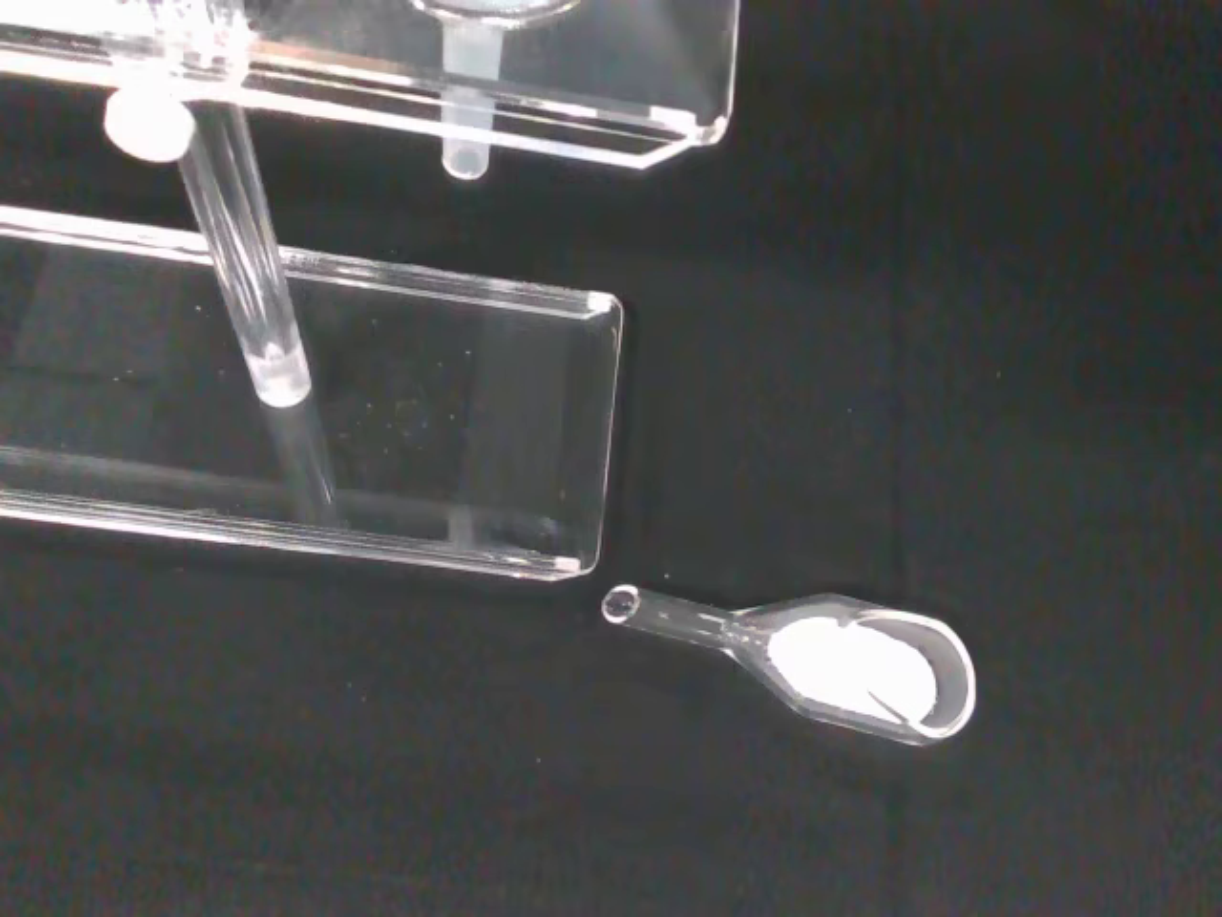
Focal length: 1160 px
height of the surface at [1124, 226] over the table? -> 0 cm
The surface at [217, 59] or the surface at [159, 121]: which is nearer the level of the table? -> The surface at [159, 121]
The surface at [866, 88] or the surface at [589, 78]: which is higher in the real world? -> The surface at [589, 78]
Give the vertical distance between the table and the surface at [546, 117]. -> 18 cm
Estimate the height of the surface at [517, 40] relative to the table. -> 19 cm
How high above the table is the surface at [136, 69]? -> 18 cm
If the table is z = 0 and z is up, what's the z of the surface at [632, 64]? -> 19 cm
